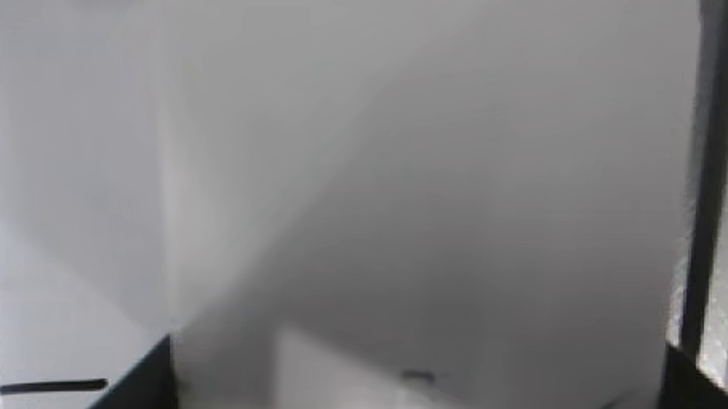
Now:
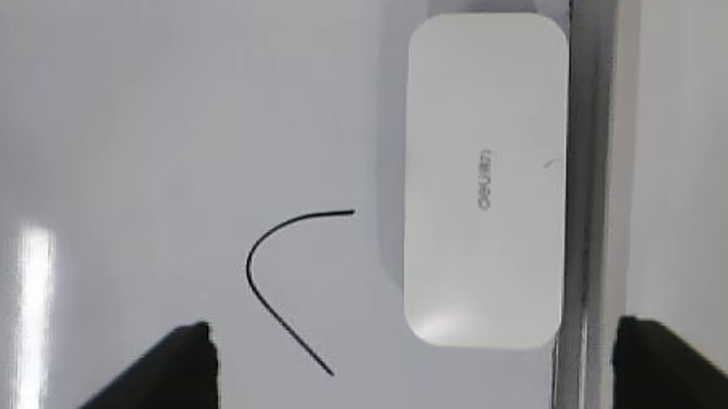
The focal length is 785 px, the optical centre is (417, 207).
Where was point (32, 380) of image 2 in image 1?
out of view
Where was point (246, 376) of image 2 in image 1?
out of view
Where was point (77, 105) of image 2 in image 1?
out of view
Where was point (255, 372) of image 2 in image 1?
out of view
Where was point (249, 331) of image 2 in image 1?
out of view
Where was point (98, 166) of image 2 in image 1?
out of view
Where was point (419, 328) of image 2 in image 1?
out of view
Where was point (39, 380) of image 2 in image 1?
out of view
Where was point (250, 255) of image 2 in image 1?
out of view
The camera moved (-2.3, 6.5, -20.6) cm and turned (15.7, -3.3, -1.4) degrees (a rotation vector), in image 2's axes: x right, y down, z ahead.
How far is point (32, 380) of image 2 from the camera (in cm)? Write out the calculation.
Match in image 1: out of view, so can't triangulate
Estimated depth: about 35.6 cm
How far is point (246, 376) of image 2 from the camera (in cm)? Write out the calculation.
Match in image 1: out of view, so can't triangulate
Estimated depth: about 34.4 cm
